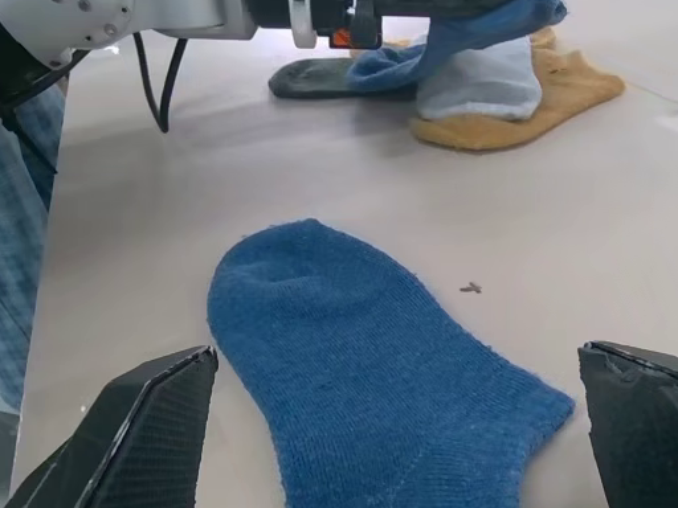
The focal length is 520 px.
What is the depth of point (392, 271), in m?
0.208
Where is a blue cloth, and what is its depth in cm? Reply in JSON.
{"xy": [405, 427], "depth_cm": 15.6}
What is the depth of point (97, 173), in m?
0.331
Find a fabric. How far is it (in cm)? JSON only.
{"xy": [5, 229], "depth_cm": 69.8}
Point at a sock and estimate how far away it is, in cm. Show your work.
Location: (491, 82)
Edges: (417, 103), (535, 75)
Size in pixels = √((535 - 417)² + (103 - 75)²) = 121 px
Real size ≈ 7.8 cm
Distance from the camera = focal length · real size / size in pixels = 520 · 7.8 / 121 = 33.5 cm
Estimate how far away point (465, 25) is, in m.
0.277
